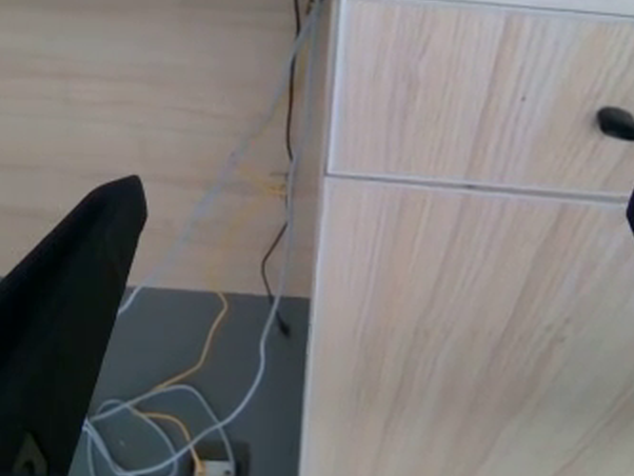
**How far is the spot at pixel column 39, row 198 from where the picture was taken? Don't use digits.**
One hundred seventeen centimetres

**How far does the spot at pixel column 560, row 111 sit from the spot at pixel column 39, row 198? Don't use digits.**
One hundred four centimetres

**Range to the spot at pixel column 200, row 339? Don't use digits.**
One hundred twenty-six centimetres

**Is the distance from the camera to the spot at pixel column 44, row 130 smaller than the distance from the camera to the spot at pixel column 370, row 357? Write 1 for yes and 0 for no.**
0

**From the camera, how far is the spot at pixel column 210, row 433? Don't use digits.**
One hundred fifteen centimetres

